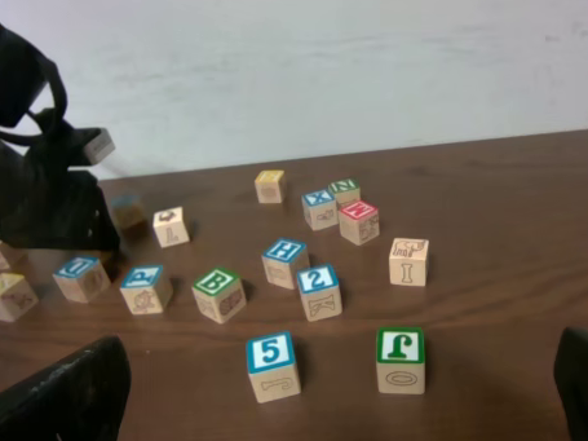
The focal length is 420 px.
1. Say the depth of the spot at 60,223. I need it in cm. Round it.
Around 38 cm
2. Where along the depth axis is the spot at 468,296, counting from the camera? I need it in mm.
Around 331 mm
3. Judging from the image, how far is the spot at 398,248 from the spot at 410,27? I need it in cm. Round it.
Around 33 cm
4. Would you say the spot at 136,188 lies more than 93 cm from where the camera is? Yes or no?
No
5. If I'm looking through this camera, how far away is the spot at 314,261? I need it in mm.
Around 405 mm
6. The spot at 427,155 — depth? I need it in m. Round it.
Around 0.57 m
